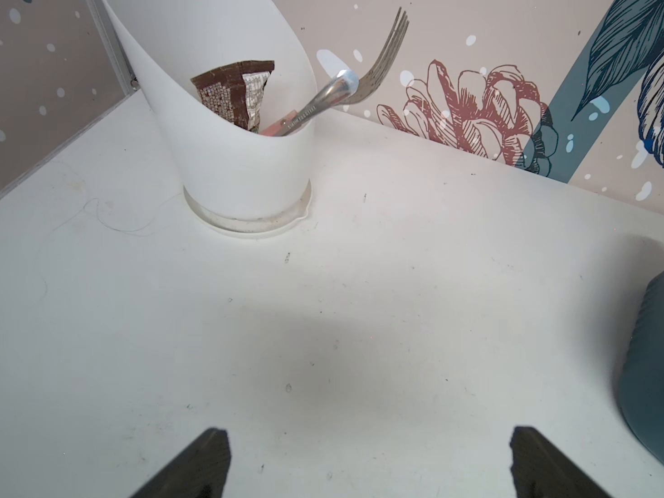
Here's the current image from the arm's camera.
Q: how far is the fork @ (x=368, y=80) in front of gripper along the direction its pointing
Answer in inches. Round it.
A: Around 8 in
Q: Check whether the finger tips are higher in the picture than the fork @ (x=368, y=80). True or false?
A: False
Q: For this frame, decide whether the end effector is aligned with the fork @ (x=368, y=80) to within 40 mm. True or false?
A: False
